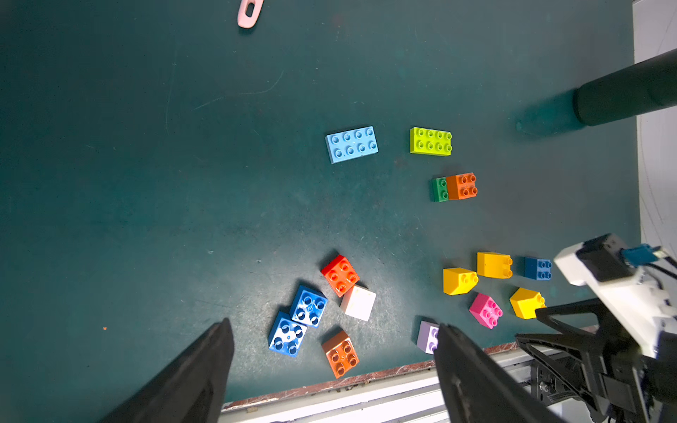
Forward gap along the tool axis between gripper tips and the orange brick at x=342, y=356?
4.3 inches
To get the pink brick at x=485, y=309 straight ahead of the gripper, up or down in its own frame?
down
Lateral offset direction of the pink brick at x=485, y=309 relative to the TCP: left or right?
right
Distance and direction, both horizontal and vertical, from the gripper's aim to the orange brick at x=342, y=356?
0.3 inches to the right, 7.1 inches down
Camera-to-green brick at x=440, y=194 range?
12.9 inches
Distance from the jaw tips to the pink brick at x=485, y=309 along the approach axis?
6.9 inches
